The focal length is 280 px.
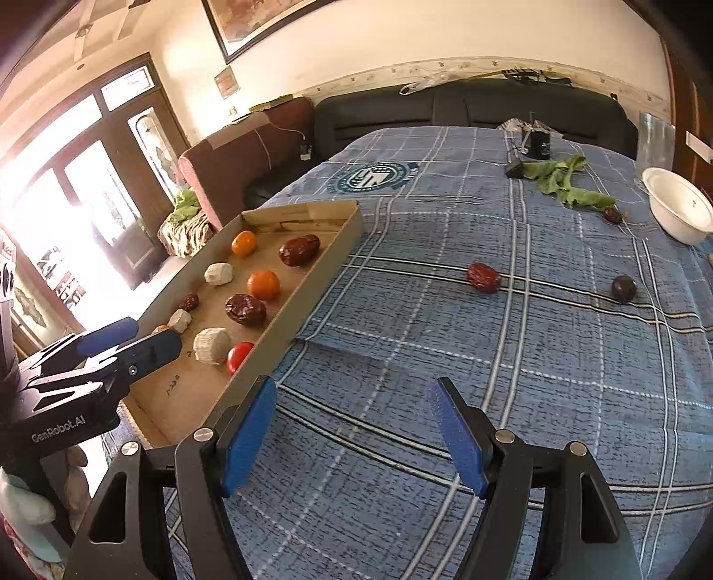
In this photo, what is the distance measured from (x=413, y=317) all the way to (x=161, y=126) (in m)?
3.752

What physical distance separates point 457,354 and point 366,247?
15.8cm

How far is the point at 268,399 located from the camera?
0.339ft

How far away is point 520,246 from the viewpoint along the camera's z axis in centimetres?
21.9

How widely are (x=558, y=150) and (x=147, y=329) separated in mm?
730

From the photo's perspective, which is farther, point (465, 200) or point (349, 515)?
point (465, 200)

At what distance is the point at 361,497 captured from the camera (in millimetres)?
130

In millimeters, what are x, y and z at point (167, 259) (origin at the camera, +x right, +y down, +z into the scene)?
(-2079, -539, 2542)

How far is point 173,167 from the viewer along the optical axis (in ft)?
8.156

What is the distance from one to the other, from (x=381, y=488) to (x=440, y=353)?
98 mm

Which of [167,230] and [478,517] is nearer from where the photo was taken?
[478,517]

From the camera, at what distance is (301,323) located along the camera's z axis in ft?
0.748

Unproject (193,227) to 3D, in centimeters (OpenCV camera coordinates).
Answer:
(-118.7, -60.1, 173.6)

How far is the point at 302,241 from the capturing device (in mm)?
280

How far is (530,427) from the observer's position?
12.7 cm

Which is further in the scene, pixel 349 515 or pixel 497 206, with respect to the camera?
pixel 497 206

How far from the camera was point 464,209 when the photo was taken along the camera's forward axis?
0.290 m
